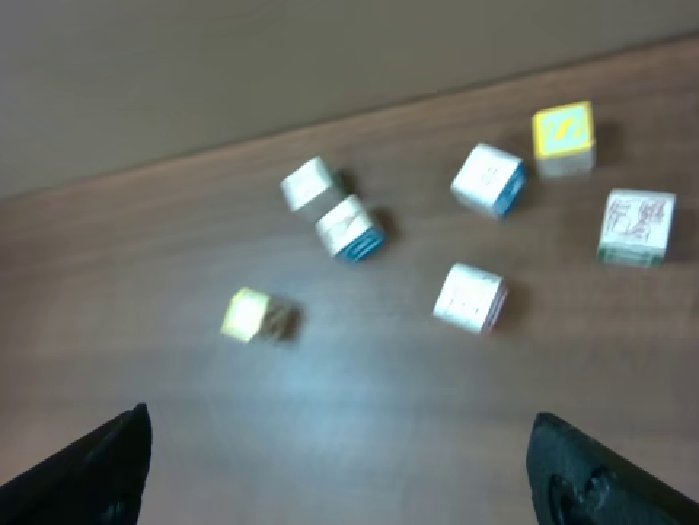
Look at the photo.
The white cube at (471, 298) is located 19.9 cm from the end effector's fingertips.
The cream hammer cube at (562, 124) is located 25.5 cm from the end effector's fingertips.
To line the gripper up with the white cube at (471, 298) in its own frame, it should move 7.6 cm right and 6.4 cm down.
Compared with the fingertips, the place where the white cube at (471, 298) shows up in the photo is higher.
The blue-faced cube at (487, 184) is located 23.1 cm from the end effector's fingertips.
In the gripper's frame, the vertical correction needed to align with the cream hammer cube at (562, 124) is 2.9 cm up.
